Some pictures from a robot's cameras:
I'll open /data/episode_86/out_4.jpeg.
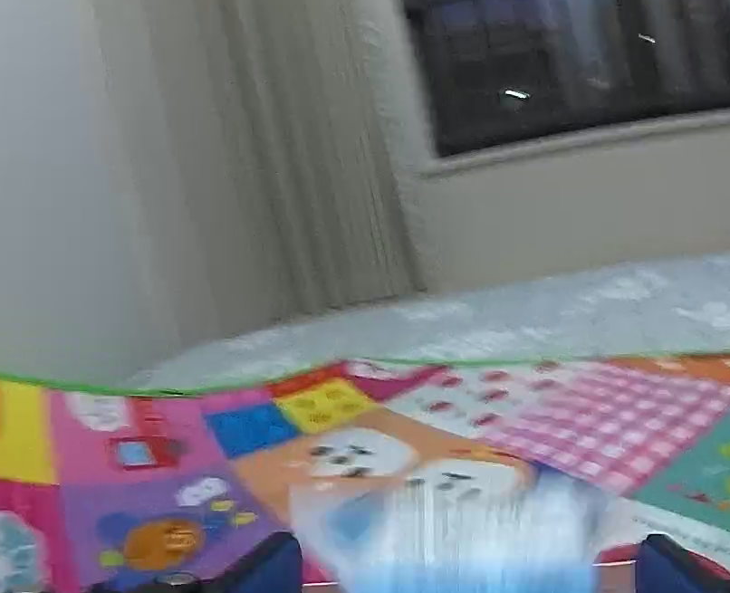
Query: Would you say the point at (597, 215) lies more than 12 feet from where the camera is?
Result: No
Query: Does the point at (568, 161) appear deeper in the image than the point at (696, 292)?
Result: Yes
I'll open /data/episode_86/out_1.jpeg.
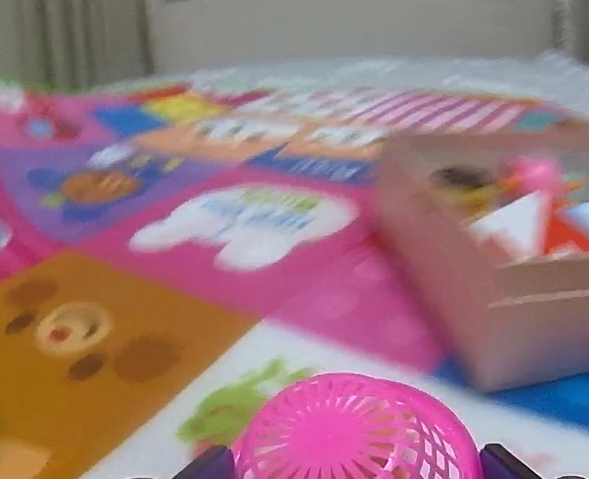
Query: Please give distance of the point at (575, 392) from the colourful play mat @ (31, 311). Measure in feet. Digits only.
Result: 1.0
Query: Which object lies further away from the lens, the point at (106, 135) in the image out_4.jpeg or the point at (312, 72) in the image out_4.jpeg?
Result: point at (312, 72) in the image out_4.jpeg
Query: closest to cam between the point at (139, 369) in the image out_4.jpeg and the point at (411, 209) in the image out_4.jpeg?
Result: point at (139, 369) in the image out_4.jpeg
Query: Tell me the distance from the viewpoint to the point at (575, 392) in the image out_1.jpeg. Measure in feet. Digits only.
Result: 0.7
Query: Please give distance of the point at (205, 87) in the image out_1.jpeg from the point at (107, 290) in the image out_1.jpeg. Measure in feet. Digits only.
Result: 1.9
